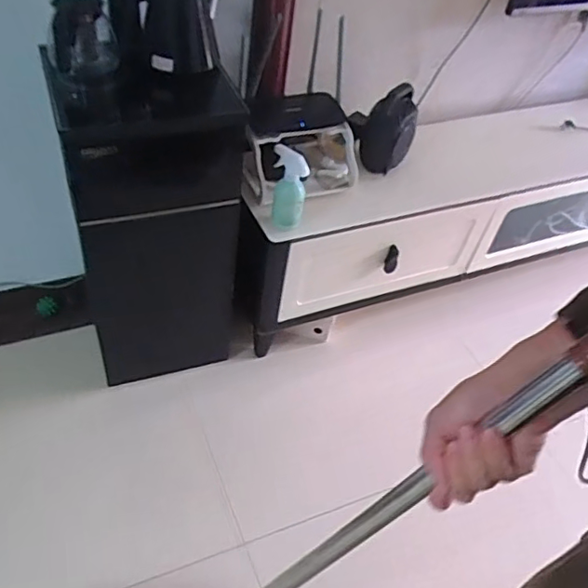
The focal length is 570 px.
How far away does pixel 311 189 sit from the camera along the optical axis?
1362 mm

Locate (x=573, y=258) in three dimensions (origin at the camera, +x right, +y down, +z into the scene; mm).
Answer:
(903, -115, 1907)

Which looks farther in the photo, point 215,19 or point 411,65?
point 411,65

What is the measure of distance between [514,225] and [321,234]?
2.285ft

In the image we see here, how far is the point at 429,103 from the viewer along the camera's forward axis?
164.4cm

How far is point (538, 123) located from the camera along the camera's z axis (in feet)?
5.838

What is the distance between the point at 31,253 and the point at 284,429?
80.7 cm

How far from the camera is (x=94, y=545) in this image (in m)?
1.318

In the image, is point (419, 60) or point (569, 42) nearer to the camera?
point (419, 60)

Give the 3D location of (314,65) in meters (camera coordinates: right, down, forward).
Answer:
(0.047, -0.548, 1.392)

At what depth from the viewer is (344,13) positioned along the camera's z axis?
134.1 cm

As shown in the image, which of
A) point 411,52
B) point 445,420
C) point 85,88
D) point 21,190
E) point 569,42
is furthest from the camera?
point 569,42

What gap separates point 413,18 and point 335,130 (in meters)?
0.381

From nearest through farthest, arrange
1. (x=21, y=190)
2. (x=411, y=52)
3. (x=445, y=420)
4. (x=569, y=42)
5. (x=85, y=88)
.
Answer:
(x=445, y=420) < (x=85, y=88) < (x=21, y=190) < (x=411, y=52) < (x=569, y=42)

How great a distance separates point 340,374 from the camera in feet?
5.311

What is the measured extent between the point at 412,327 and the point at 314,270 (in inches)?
19.00

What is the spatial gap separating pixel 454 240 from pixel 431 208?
0.571 feet

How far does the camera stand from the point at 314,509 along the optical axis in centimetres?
150.1

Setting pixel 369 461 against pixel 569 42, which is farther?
pixel 569 42

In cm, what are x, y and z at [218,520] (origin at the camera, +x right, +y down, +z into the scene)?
(-19.3, 57.5, 143.8)

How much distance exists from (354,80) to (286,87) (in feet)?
0.577

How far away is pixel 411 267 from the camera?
5.082 ft

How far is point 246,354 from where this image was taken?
156.2 centimetres
